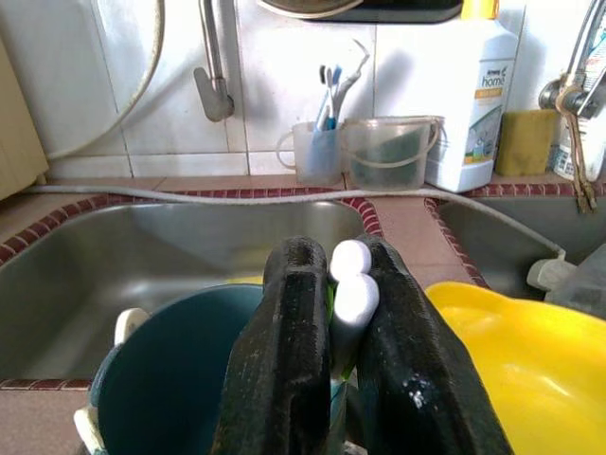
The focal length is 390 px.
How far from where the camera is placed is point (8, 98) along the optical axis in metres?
0.511

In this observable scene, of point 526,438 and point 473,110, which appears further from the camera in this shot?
point 473,110

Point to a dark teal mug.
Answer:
(166, 380)

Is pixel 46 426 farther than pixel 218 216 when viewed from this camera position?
No

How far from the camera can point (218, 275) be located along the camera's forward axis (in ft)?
1.920

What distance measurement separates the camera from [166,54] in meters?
0.533

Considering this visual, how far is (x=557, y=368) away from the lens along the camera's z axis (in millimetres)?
195

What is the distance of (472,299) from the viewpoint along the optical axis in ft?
0.698

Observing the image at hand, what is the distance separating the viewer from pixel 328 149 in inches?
20.44

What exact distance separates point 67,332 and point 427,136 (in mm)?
514

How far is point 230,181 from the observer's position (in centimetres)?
58.3

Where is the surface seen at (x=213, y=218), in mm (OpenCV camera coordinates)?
(-131, -11, 544)

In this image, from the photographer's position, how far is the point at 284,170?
597 mm

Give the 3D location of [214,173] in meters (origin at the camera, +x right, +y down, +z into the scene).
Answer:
(-0.145, -0.084, 0.609)

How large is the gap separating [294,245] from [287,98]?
50.6 cm

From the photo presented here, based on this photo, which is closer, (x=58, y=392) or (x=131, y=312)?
(x=131, y=312)

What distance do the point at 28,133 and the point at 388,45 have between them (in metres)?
0.525

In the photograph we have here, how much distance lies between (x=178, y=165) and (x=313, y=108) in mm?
231
